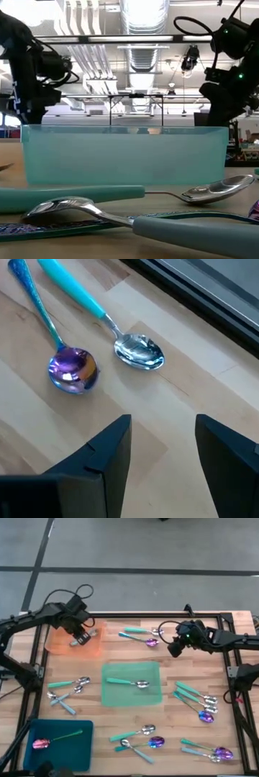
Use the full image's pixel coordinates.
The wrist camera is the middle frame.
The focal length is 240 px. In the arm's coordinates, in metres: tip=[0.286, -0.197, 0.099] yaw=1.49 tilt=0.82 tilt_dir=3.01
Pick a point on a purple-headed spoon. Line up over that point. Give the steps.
Purple-headed spoon: pixel (71, 370)
Spot straight below the gripper: (153, 462)
Offset right in the image ≈ -0.072 m
Offset up in the image ≈ 0.071 m
Image right, in the arm's axes = (cos(yaw), sin(yaw)) = (cos(1.49), sin(1.49)) = (0.081, 0.997)
Image up, in the arm's axes = (-sin(yaw), cos(yaw)) = (-0.997, 0.081)
Move = offset right · image right + offset up · image up = -0.072 · (0.081, 0.997) + 0.071 · (-0.997, 0.081) = (-0.077, -0.066) m
Goal = tip + move = (0.286, -0.197) + (-0.077, -0.066) = (0.209, -0.263) m
Length of the move = √((-0.077)² + (-0.066)²) = 0.101 m
Lined up before moving (within 0.02 m)? 0.101 ≥ 0.02, so no
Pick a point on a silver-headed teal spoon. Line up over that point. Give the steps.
Silver-headed teal spoon: pixel (139, 350)
Spot straight below the gripper: (153, 462)
Offset right in the image ≈ -0.014 m
Offset up in the image ≈ 0.102 m
Image right, in the arm's axes = (cos(yaw), sin(yaw)) = (cos(1.49), sin(1.49)) = (0.081, 0.997)
Image up, in the arm's axes = (-sin(yaw), cos(yaw)) = (-0.997, 0.081)
Move = offset right · image right + offset up · image up = -0.014 · (0.081, 0.997) + 0.102 · (-0.997, 0.081) = (-0.103, -0.006) m
Goal = tip + move = (0.286, -0.197) + (-0.103, -0.006) = (0.183, -0.203) m
Length of the move = √((-0.103)² + (-0.006)²) = 0.103 m
Lined up before moving (within 0.02 m)? 0.103 ≥ 0.02, so no
